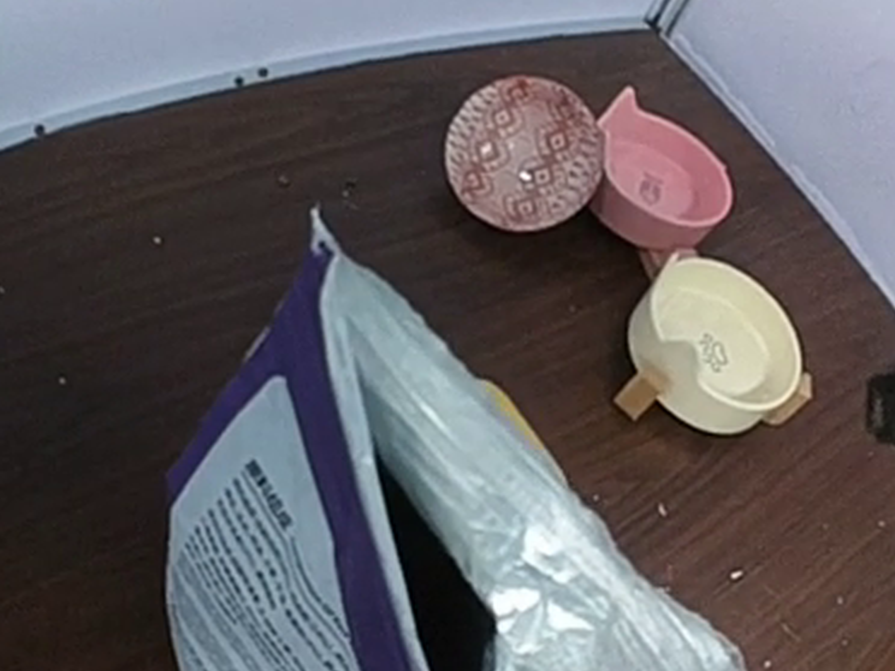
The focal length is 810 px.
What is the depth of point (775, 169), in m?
0.754
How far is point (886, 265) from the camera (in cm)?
75.6
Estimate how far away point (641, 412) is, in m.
0.538
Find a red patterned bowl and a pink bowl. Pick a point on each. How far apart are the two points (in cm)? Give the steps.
Red patterned bowl: at (520, 145), depth ~ 60.4 cm
Pink bowl: at (665, 193), depth ~ 64.1 cm
Offset in the image plane ~ 12.7 cm
Depth offset = 64.1 - 60.4 = 3.7 cm
Total distance = sqrt(offset in the image plane**2 + depth offset**2) = sqrt(12.7**2 + 3.7**2) = 13.2 cm
